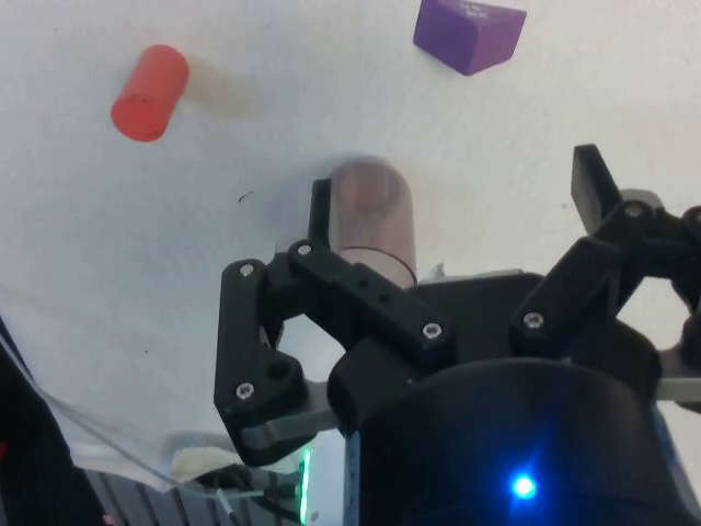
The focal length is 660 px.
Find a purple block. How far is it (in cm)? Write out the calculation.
Pixel: (473, 37)
Edges: (415, 28), (515, 46)
Apparent size = sqrt((515 - 415)^2 + (46 - 28)^2) = 102 px
True size ≈ 5.7 cm
Depth = focal length * true size / apparent size = 660 * 5.7 / 102 = 36.9 cm
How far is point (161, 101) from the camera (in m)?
0.36
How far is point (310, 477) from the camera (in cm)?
62.3
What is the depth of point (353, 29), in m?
0.38
